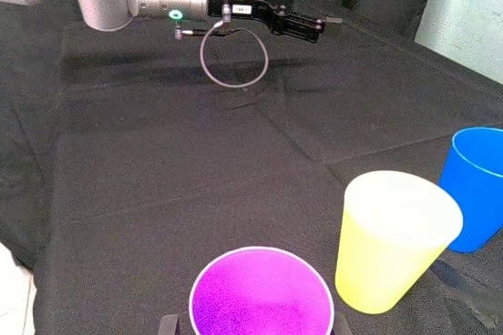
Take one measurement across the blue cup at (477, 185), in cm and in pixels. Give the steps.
Physical span ≈ 9.3 cm
Opposite edges: (477, 126), (477, 248)
Apparent span = 248 - 126 = 122 px
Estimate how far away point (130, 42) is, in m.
0.63
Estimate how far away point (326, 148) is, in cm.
39.0
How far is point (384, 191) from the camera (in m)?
0.22
